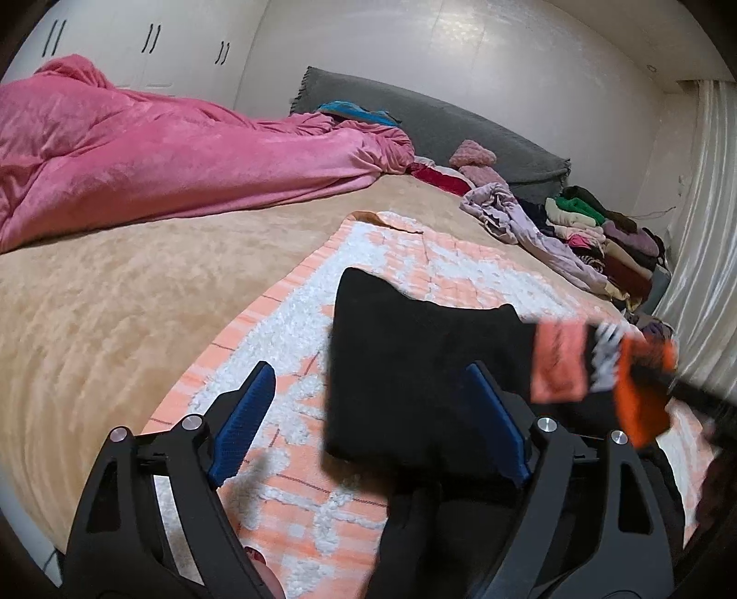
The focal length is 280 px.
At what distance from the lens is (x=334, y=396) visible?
158 mm

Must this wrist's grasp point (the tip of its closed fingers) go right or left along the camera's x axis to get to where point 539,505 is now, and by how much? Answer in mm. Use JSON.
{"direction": "right", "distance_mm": 37}

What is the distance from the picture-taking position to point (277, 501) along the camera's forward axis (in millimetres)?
114

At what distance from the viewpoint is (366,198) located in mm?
745

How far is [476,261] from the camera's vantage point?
557mm

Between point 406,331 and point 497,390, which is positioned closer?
point 497,390

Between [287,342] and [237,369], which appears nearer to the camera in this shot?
[237,369]

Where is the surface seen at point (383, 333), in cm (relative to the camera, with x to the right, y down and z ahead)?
(1.2, 3.1, 22.2)

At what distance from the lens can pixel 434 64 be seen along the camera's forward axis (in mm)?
1656

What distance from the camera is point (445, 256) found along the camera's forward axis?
1.690 feet

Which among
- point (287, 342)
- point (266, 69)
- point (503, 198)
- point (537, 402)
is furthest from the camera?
point (266, 69)

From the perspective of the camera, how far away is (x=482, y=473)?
12.5 cm

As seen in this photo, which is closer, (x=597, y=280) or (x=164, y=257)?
(x=164, y=257)

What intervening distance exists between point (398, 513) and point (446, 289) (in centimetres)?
30.4

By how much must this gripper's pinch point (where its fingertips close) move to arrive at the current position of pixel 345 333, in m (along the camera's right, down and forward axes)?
(-0.017, -0.005, 0.082)

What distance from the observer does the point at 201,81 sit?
149.9 centimetres

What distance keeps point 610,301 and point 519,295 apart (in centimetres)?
74.2

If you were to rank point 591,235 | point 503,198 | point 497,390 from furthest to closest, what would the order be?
point 591,235
point 503,198
point 497,390

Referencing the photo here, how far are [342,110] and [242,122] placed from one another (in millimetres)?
1144

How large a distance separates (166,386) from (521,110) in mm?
2542

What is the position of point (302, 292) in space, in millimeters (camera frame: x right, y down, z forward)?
(-65, -1, 277)

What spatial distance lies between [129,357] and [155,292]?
8.6 centimetres

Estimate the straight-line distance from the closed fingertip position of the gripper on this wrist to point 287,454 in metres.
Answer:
0.074

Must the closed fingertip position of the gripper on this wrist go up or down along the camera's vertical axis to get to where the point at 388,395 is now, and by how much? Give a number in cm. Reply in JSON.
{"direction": "down", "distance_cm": 2.8}

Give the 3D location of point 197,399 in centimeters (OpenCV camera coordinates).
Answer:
(-10.7, 6.6, 14.6)

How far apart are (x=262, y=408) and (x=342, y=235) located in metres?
0.372

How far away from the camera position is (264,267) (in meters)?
0.298
